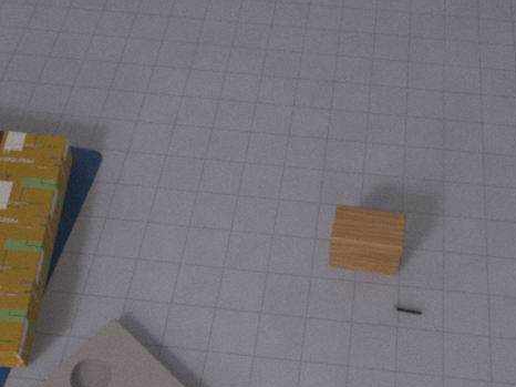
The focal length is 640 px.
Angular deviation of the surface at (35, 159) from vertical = 81 degrees
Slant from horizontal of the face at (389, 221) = 0 degrees
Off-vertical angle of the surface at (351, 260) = 0 degrees
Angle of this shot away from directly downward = 34 degrees
